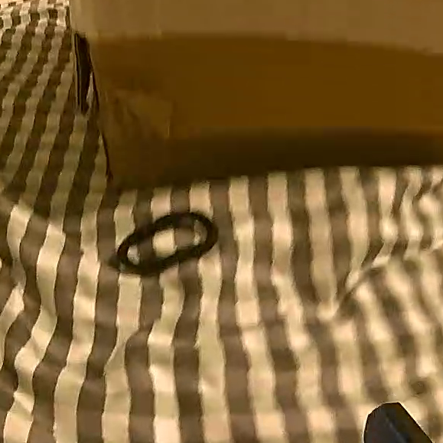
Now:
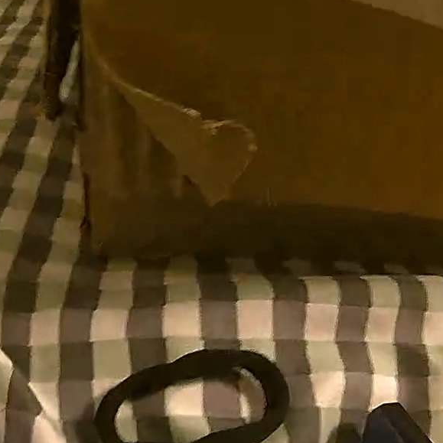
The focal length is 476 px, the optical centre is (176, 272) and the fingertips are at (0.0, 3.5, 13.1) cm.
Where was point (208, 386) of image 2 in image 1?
[176, 231]
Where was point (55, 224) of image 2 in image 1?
[92, 174]
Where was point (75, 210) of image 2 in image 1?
[102, 167]
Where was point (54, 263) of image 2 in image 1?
[93, 193]
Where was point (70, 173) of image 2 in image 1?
[98, 150]
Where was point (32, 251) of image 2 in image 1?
[79, 189]
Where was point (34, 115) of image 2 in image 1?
[71, 120]
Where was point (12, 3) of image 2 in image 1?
[43, 49]
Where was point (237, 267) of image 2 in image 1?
[196, 181]
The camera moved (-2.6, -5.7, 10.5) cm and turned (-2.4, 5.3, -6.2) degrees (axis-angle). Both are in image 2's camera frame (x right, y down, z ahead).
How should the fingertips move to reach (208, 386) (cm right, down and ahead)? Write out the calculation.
Match in image 1: (176, 231)
Lens distortion: small
With the camera's turn undone = (176, 231) rotated by (2.4, -5.3, 6.2) degrees = (137, 209)
Parallax in y = 209 − 386 = -177 px
Pixels from centre = 209 − 272 = -63 px
Depth = (focal length × move down − pixels from centre × move ahead) ÷ parallax = (476 × (-5.7) − (-63) × 10.5) ÷ (-177) = (-2713.2 − (-661.5)) ÷ (-177) = -2051.7 ÷ (-177) = 11.6 cm
Right of the camera = (x − centre x) × depth ÷ focal length = (208 − 176) × 11.6 ÷ 476 = 0.8 cm
Down from the camera = (y − centre y) × depth ÷ focal length = (386 − 272) × 11.6 ÷ 476 = 2.8 cm
From the fingertips = (right, down, depth) − fingertips = (0.8, 2.8, 11.6) − (0.0, 3.5, 13.1) = (0.8, -0.7, -1.5) cm
Between the fingers? yes
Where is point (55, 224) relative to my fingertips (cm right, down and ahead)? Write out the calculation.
Match in image 1: (92, 174)
Lens distortion: small
With the camera's turn undone = (92, 174) rotated by (2.4, -5.3, 6.2) degrees = (57, 140)
Parallax in y = 140 − 224 = -84 px
Pixels from centre = 140 − 272 = -132 px
Depth = (focal length × move down − pixels from centre × move ahead) ÷ parallax = (476 × (-5.7) − (-132) × 10.5) ÷ (-84) = (-2713.2 − (-1386)) ÷ (-84) = -1327.2 ÷ (-84) = 15.8 cm
Right of the camera = (x − centre x) × depth ÷ focal length = (55 − 176) × 15.8 ÷ 476 = -4.0 cm
Down from the camera = (y − centre y) × depth ÷ focal length = (224 − 272) × 15.8 ÷ 476 = -1.6 cm
From the fingertips = (right, down, depth) − fingertips = (-4.0, -1.6, 15.8) − (0.0, 3.5, 13.1) = (-4.0, -5.1, 2.7) cm
Between the fingers? no
